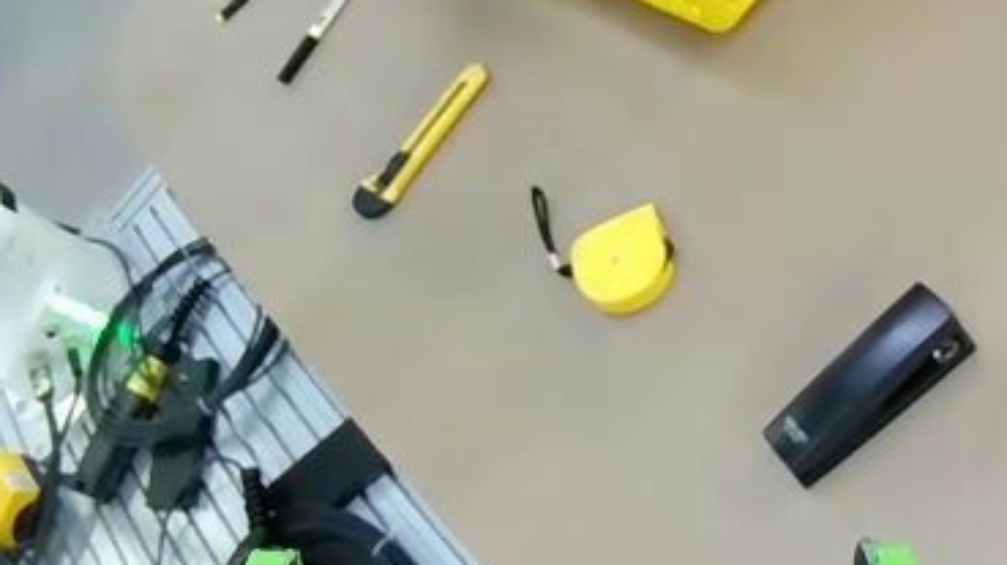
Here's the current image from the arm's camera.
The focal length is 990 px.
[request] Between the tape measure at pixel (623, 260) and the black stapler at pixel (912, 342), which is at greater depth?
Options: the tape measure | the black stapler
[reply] the tape measure
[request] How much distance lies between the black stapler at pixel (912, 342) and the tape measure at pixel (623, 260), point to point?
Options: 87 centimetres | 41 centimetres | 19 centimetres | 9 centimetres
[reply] 19 centimetres
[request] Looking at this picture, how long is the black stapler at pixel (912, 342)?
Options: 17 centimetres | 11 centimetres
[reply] 11 centimetres
